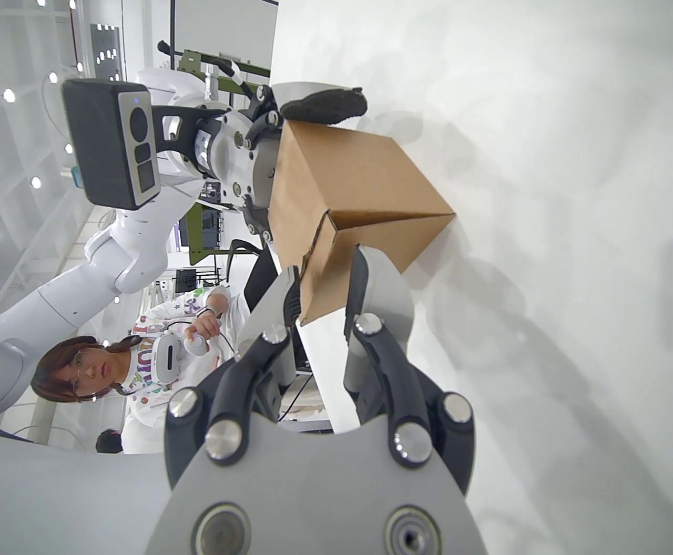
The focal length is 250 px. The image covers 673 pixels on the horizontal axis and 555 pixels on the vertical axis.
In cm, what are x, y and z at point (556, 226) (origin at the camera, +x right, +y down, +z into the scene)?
(9.6, -1.6, 9.8)

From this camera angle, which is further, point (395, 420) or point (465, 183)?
point (465, 183)

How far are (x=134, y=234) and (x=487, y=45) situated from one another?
461 mm

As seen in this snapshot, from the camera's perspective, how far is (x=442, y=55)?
0.14 meters

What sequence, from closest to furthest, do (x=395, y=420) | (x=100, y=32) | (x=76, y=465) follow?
(x=395, y=420) < (x=76, y=465) < (x=100, y=32)

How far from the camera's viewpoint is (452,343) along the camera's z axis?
0.498 feet

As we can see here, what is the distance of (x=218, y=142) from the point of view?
0.655 ft

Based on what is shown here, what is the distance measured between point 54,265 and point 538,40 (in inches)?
266.54

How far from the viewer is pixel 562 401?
3.85 inches

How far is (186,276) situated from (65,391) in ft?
14.30

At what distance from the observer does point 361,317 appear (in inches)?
3.31

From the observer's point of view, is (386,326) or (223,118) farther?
(223,118)

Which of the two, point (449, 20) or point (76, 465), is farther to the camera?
point (76, 465)

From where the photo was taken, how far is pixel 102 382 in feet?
2.32

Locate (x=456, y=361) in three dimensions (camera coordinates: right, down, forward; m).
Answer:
(0.079, 0.059, 0.149)

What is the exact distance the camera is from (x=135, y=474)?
1.035ft

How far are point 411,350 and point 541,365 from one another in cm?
9.0

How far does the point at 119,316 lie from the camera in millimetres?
4288

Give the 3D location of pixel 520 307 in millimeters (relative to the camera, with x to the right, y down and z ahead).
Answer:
(92, 20, 113)

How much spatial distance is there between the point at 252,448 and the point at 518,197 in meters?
0.14

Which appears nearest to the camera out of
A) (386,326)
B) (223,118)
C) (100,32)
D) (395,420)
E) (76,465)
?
(395,420)

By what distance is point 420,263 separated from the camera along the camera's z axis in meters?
0.17

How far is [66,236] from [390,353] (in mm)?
7010
